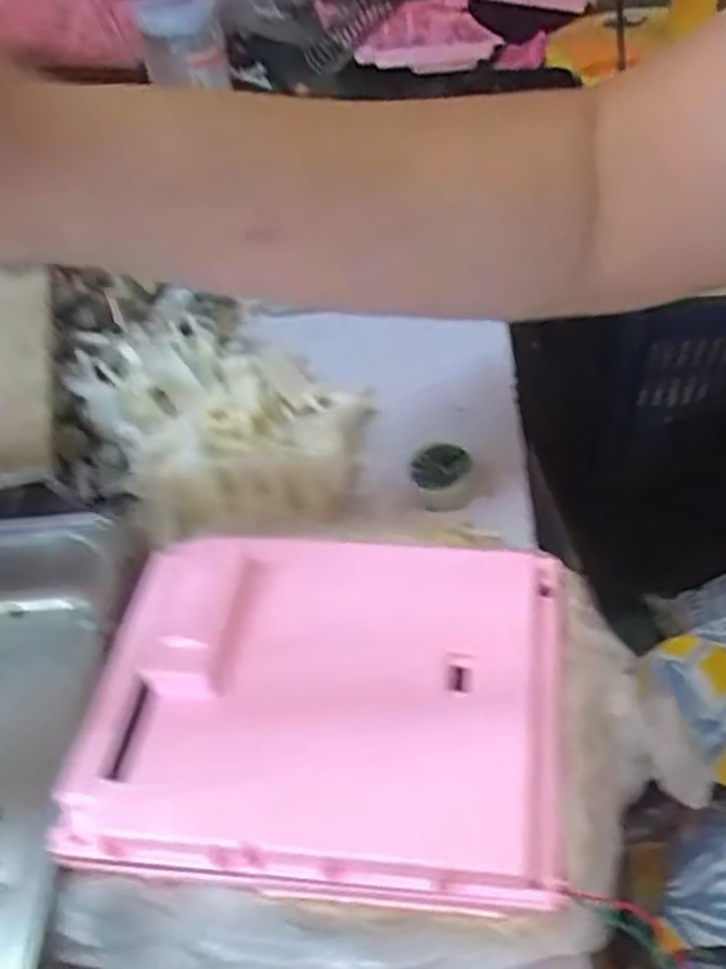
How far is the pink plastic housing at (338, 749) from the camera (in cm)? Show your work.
Endpoints: (60, 771), (561, 768)
Actual size ~ 17.5 cm
Size in pixels = sqrt((561 - 60)**2 + (771 - 768)**2) = 501 px
Focal length ~ 840 px
Depth = focal length * actual size / size in pixels = 840 * 17.5 / 501 = 29.3 cm
